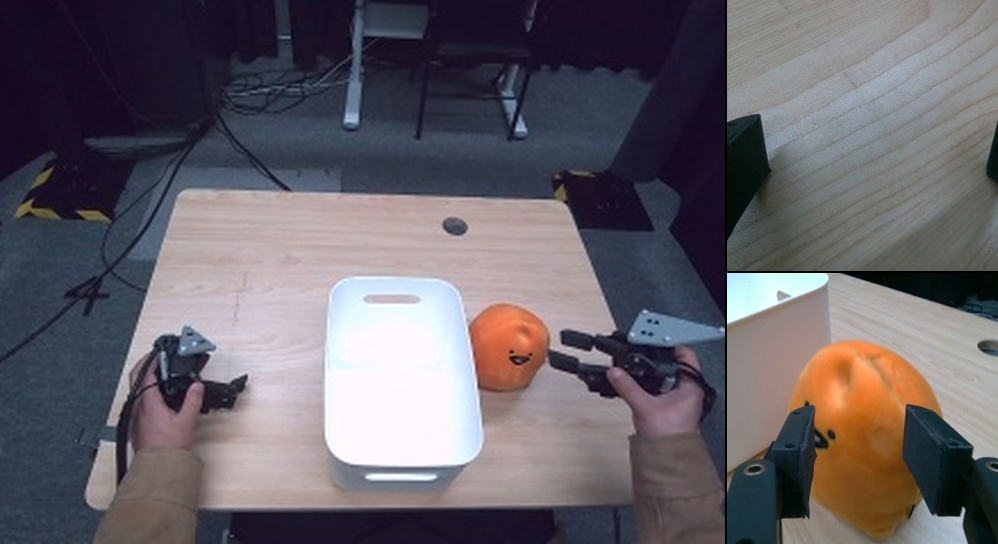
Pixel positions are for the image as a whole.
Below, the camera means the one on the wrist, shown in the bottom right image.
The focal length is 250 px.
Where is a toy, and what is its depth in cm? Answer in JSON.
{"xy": [866, 441], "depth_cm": 12.7}
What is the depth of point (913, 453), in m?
0.090
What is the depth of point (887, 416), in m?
0.117
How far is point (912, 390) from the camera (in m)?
0.129
